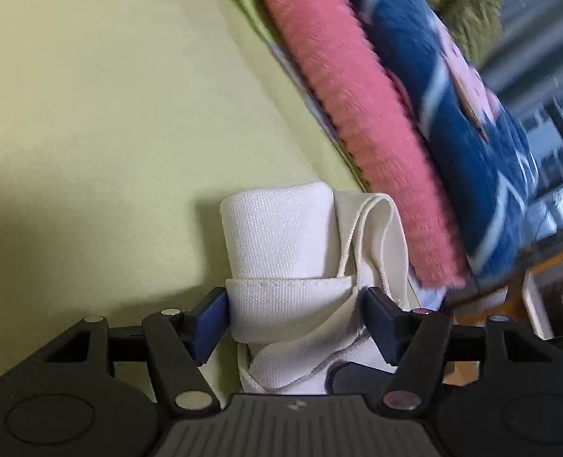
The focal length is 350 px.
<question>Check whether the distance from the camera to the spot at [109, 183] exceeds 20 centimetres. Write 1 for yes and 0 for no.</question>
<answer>0</answer>
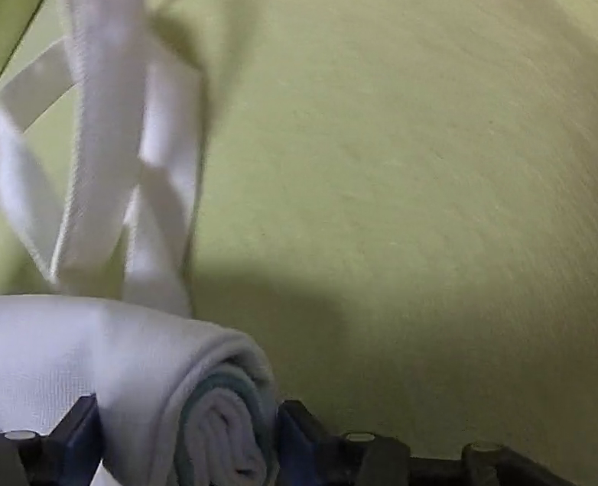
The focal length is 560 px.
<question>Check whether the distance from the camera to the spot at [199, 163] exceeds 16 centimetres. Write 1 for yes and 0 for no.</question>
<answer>1</answer>
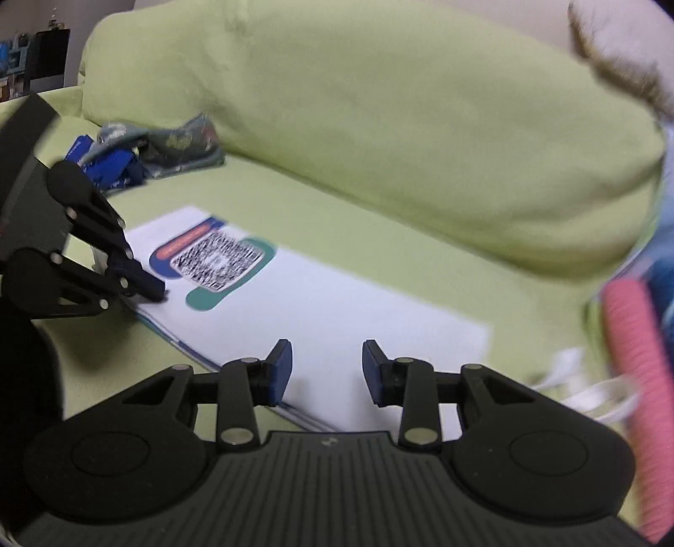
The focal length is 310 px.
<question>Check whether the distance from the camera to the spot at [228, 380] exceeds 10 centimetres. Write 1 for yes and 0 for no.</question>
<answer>0</answer>
